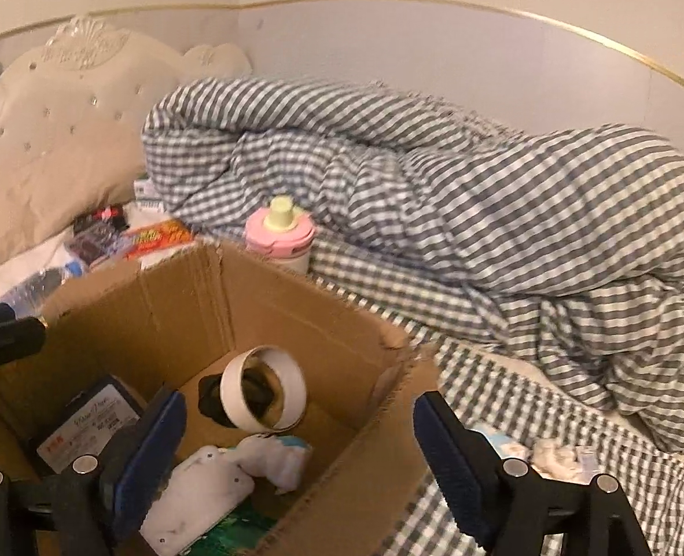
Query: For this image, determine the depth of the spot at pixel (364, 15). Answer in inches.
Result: Its depth is about 43.8 inches.
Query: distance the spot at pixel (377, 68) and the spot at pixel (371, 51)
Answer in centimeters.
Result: Straight line: 7.4 centimeters.
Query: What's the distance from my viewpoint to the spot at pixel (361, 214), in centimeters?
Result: Depth: 45.7 centimeters.
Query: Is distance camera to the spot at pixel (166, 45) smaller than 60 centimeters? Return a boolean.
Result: false
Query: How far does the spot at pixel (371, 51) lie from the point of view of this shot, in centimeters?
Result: It's roughly 117.8 centimeters from the lens.
